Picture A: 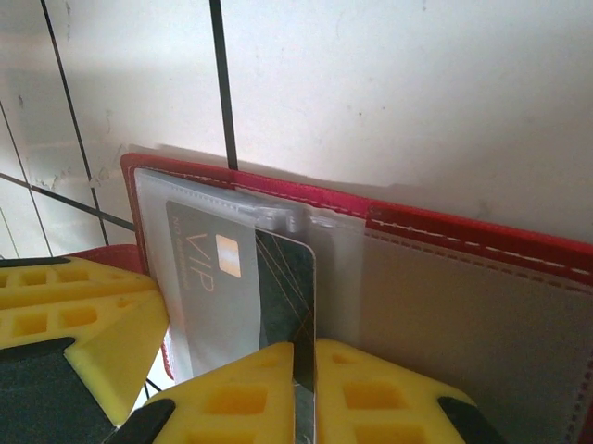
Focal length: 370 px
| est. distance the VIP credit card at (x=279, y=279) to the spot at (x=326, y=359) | 2 centimeters. |
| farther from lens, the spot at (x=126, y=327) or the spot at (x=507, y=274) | The spot at (x=126, y=327). |
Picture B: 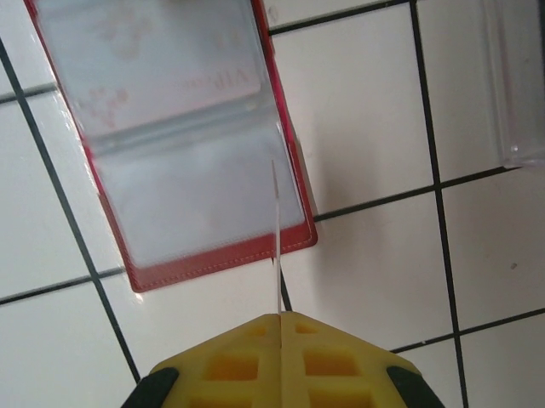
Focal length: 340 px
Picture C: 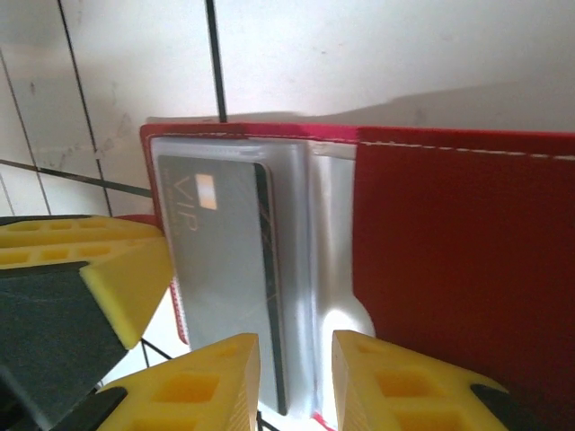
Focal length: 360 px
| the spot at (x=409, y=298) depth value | 9 centimeters. |
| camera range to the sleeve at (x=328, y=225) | 10 centimeters. |
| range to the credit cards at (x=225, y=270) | 11 centimeters. |
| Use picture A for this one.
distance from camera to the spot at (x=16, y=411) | 9 centimeters. |
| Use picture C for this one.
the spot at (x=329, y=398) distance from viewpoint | 12 centimeters. |
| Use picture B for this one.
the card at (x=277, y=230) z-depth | 18 centimeters. |
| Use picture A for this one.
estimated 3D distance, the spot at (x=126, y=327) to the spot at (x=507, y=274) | 11 centimeters. |
